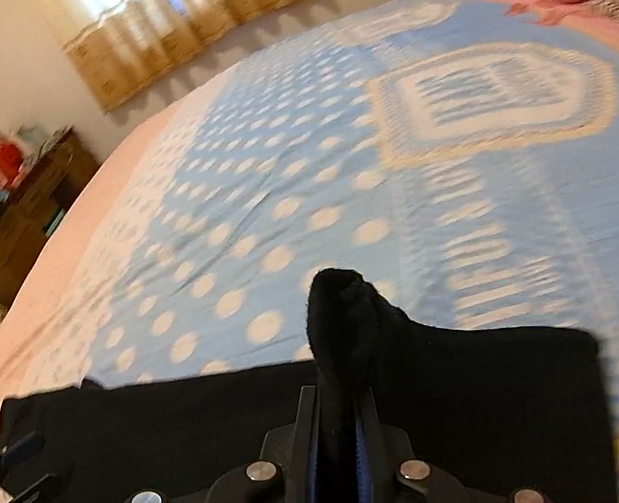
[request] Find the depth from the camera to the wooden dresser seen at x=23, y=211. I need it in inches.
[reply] 66.5in
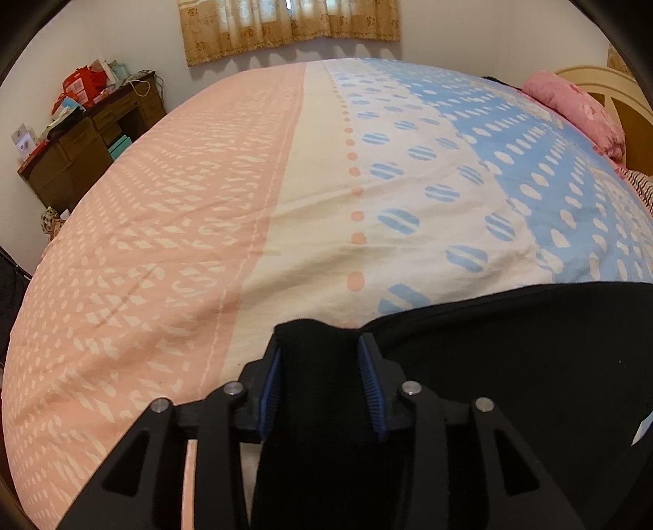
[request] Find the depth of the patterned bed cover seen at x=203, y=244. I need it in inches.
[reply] 6.5in
